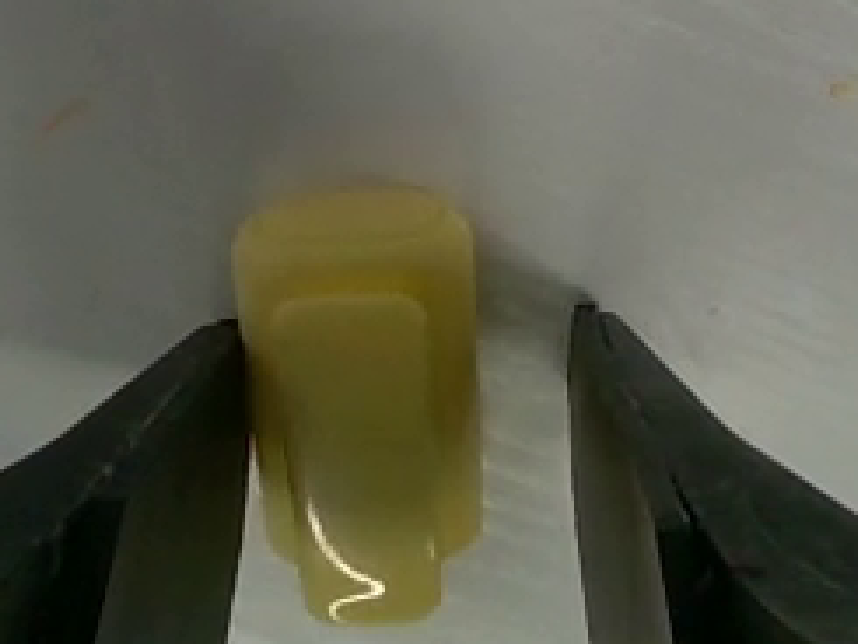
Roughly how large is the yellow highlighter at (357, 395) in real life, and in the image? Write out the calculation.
Physical size ~ 4.4 cm
Edges: (353, 190), (363, 620)
Size in pixels = sqrt((363 - 353)**2 + (620 - 190)**2) = 430 px
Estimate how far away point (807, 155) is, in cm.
14.2
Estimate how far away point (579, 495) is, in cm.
14.1
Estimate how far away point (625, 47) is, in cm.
13.6
